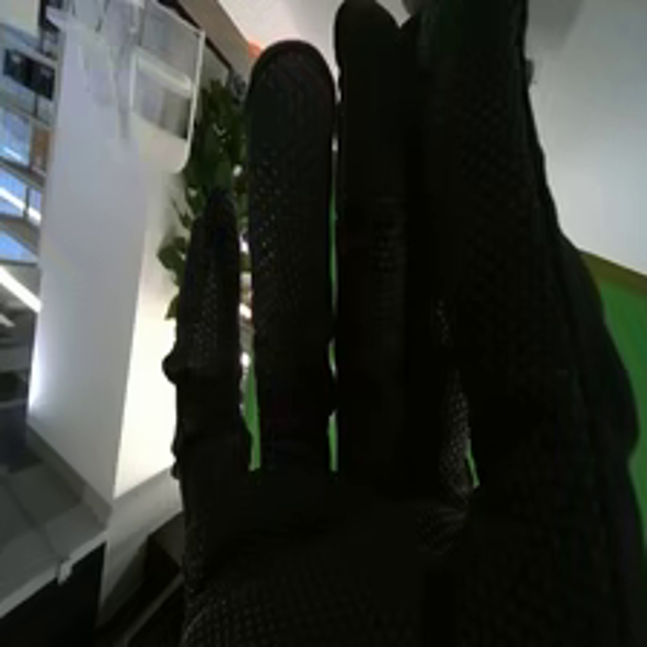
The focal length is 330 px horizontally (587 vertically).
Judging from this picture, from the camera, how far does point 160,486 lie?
2850 mm

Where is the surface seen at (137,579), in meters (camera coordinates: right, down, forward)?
(-1.617, 1.238, 2.760)

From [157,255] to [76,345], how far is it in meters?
0.883

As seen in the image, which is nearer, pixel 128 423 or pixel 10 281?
pixel 128 423

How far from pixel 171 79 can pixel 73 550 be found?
7.110ft

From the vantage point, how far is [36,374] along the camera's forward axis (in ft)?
9.580

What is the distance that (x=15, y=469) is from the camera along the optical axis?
2899mm

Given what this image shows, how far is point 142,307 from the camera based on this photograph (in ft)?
8.568

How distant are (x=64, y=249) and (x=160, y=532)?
1598 mm

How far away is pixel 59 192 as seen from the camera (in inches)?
109.02

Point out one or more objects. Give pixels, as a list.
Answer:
- green cloth [622,333]

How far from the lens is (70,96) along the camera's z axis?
2.691 m

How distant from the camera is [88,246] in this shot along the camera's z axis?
106.72 inches

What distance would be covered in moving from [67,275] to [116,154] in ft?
2.552

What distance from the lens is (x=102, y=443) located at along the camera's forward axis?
8.953ft

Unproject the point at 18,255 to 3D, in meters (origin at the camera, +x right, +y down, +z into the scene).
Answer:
(-3.517, -0.422, 3.697)
